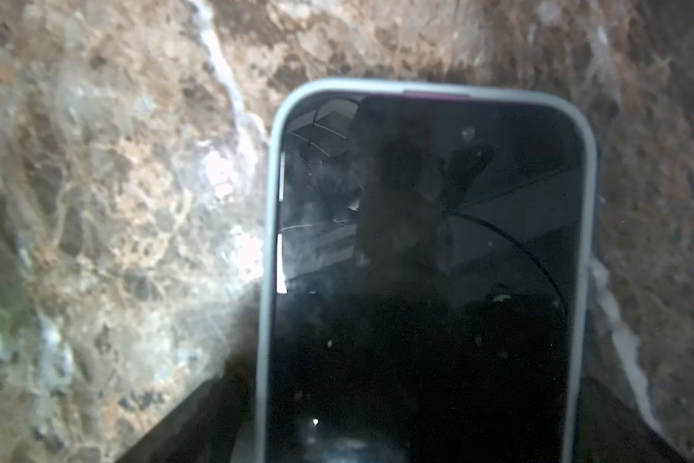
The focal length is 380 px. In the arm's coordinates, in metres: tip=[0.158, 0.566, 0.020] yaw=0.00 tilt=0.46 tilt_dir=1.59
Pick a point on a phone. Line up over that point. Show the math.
Phone: pixel (432, 186)
Spot straight below the gripper: (397, 392)
Error right in the image ≈ 0.008 m
Error up in the image ≈ 0.049 m
Image right, in the arm's axes = (cos(yaw), sin(yaw)) = (cos(0.00), sin(0.00)) = (1.000, 0.000)
Image up, in the arm's axes = (-sin(yaw), cos(yaw)) = (0.000, 1.000)
Move = error right × image right + error up × image up = 0.008 × (1.000, 0.000) + 0.049 × (0.000, 1.000) = (0.008, 0.049) m
Goal = tip + move = (0.158, 0.566) + (0.008, 0.049) = (0.166, 0.615) m
Distance to move = √(0.008² + 0.049²) = 0.050 m
Already lined up (within 0.02 m)? 0.050 ≥ 0.02, so no
